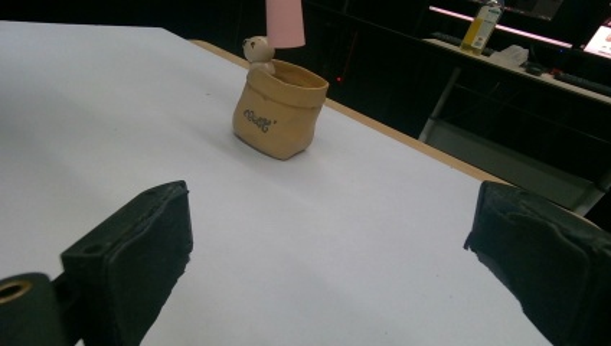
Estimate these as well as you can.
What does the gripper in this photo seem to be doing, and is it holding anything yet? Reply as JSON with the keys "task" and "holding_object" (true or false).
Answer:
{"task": "approaching a small container on a table", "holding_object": false}
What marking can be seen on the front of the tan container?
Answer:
Dark, stylized lettering
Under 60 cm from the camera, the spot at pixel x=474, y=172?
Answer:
Yep
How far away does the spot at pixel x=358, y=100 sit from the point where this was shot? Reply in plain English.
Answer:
It's 181.6 cm away.
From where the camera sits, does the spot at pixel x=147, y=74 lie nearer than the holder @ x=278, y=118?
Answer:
Nope
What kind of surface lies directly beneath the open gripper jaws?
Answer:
A white tabletop
